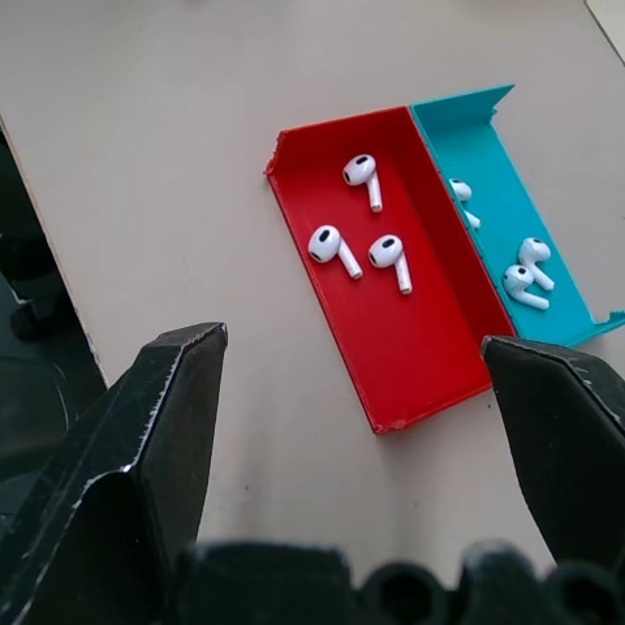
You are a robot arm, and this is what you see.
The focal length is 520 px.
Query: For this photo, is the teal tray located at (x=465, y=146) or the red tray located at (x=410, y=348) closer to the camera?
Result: That's the red tray.
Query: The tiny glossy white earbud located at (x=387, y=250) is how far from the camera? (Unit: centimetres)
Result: It's about 26.1 cm away.
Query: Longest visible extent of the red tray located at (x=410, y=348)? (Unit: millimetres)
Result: It comes to about 152 mm.
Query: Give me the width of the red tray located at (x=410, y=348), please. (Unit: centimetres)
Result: Probably around 8.2 cm.
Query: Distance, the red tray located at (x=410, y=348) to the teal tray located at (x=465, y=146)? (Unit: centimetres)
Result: Roughly 13.3 cm.
